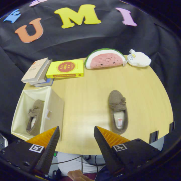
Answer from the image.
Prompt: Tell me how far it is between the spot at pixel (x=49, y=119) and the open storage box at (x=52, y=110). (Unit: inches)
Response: Around 1.9 inches.

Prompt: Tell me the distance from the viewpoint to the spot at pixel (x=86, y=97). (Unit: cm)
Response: Around 45.1 centimeters.

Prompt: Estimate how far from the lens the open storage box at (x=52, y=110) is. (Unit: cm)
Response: Around 29.4 centimeters.

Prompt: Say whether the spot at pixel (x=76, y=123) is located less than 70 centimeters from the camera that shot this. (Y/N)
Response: Y.

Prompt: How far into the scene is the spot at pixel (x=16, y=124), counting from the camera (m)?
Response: Around 0.227 meters.

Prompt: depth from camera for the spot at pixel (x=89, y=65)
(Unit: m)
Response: Around 0.536 meters.

